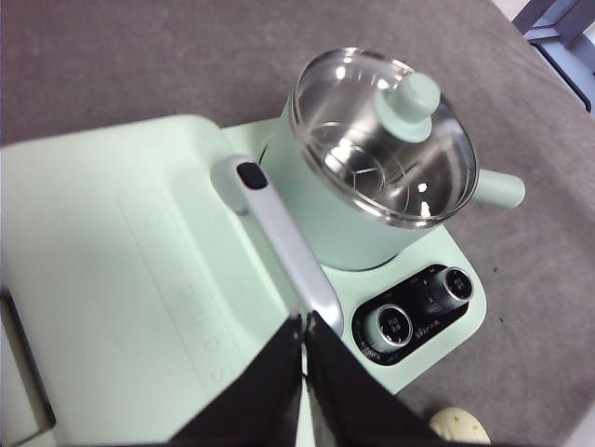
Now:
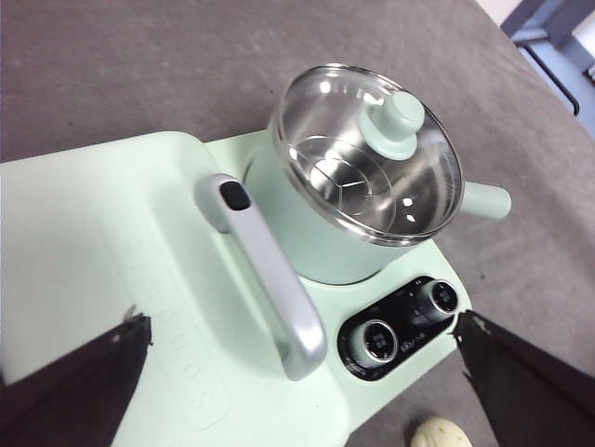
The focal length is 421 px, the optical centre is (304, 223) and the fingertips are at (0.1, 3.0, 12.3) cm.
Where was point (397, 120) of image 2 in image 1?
[413, 101]
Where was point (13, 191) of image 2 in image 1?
[35, 169]
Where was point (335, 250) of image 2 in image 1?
[351, 233]
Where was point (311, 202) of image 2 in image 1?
[328, 184]
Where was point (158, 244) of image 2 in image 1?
[177, 223]
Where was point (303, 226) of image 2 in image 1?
[320, 209]
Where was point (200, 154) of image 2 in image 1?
[216, 137]
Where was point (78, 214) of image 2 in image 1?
[99, 193]
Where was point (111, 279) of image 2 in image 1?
[132, 257]
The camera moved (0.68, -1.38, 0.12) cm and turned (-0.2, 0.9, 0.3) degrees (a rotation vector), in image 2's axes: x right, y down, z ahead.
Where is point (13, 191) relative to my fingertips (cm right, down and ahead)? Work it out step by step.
In image 1: (35, 169)
Lens distortion: small
Corrected for the turn = (35, 169) rotated by (0.2, -0.9, -0.3) degrees = (25, 168)
Parallax in y = 168 - 191 = -23 px
Pixels from centre = 168 - 223 = -55 px
Depth = (focal length * move down - pixels from centre * move ahead) / parallax = (421 * (-1.38) - (-55) * 0.12) / (-23) = (-580.98 - (-6.6)) / (-23) = -574.38 / (-23) = 25.0 cm
Right of the camera = (x - centre x) * depth / focal length = (13 - 304) * 25.0 / 421 = -17.3 cm
Down from the camera = (y - centre y) * depth / focal length = (191 - 223) * 25.0 / 421 = -1.9 cm
Offset = (right, down, depth) - fingertips = (-17.3, -1.9, 25.0) - (0.1, 3.0, 12.3) = (-17.4, -4.9, 12.7) cm
Between the fingers? no
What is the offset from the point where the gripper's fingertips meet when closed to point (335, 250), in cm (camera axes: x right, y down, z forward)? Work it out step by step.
In image 1: (351, 233)
Lens distortion: small
Corrected for the turn = (351, 233) rotated by (0.2, -0.9, -0.3) degrees = (344, 231)
Parallax in y = 231 - 250 = -19 px
Pixels from centre = 231 - 223 = 8 px
Depth = (focal length * move down - pixels from centre * move ahead) / parallax = (421 * (-1.38) - 8 * 0.12) / (-19) = (-580.98 - 0.96) / (-19) = -581.94 / (-19) = 30.6 cm
Right of the camera = (x - centre x) * depth / focal length = (335 - 304) * 30.6 / 421 = 2.3 cm
Down from the camera = (y - centre y) * depth / focal length = (250 - 223) * 30.6 / 421 = 2.0 cm
Offset = (right, down, depth) - fingertips = (2.3, 2.0, 30.6) - (0.1, 3.0, 12.3) = (2.2, -1.0, 18.3) cm
Between the fingers? no
